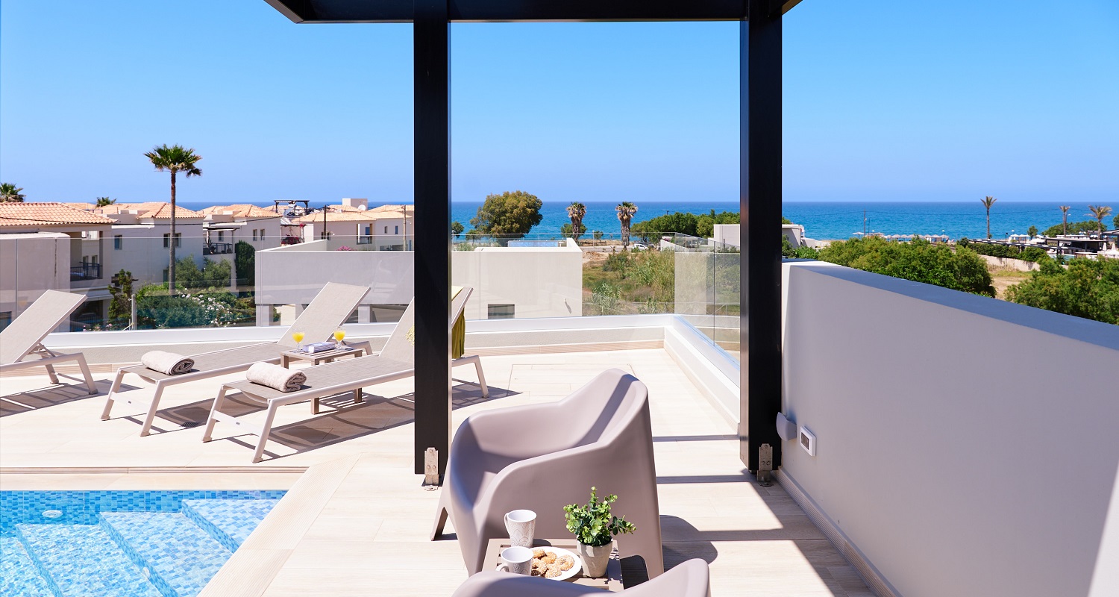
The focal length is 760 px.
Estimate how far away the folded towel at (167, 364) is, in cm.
545.7
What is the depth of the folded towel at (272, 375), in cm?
497.3
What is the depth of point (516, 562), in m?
2.12
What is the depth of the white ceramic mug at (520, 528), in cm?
235.9
